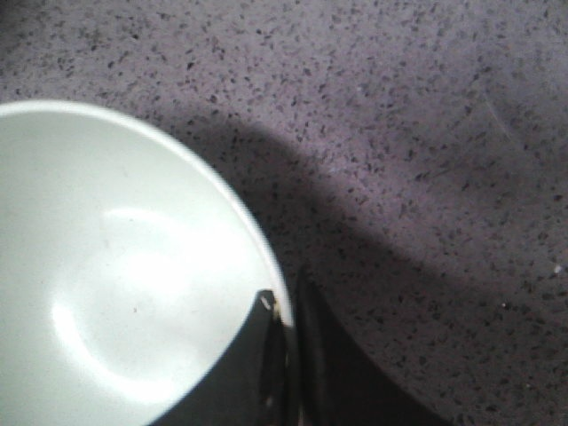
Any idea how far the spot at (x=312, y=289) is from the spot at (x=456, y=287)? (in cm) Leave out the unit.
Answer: 6
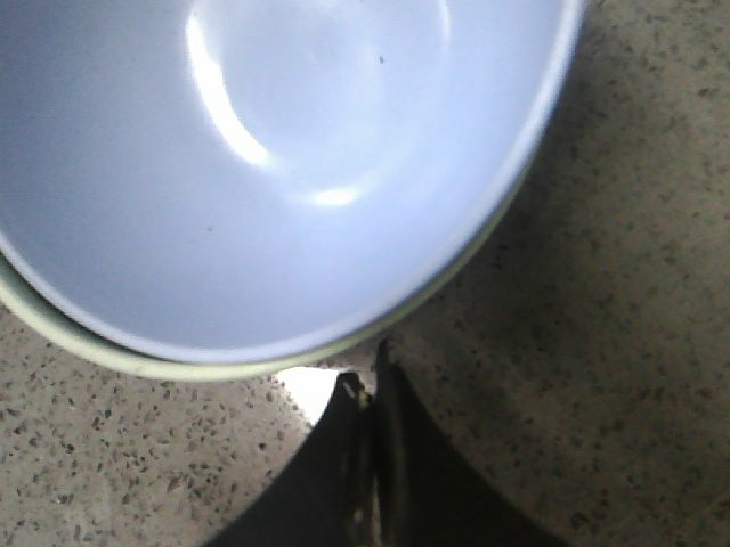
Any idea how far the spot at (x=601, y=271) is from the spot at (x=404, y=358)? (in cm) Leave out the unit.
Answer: 6
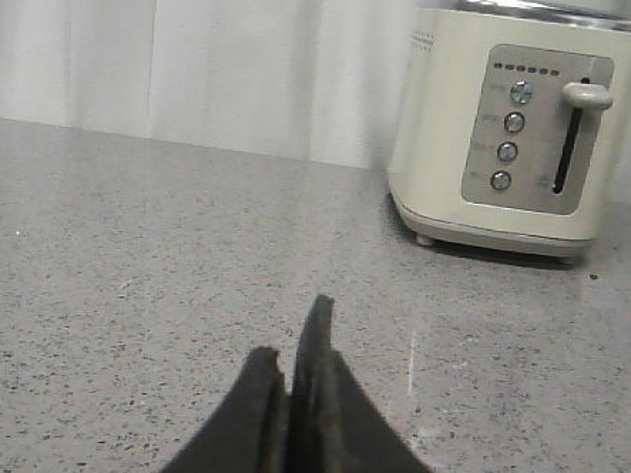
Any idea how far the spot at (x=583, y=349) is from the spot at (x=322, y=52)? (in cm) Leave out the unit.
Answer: 45
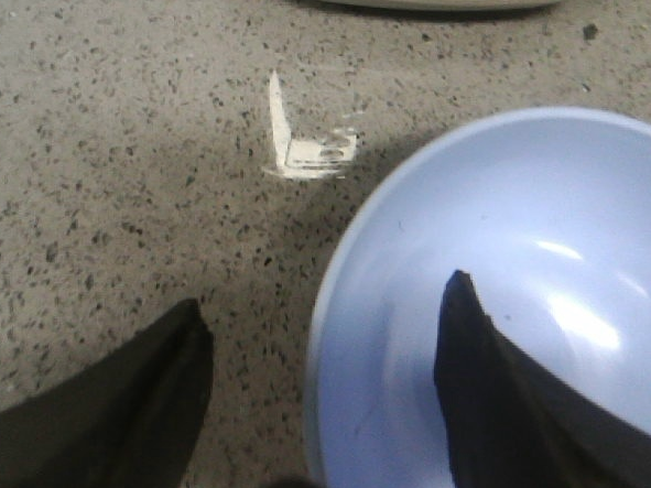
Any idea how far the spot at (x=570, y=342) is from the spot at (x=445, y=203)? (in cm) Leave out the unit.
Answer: 7
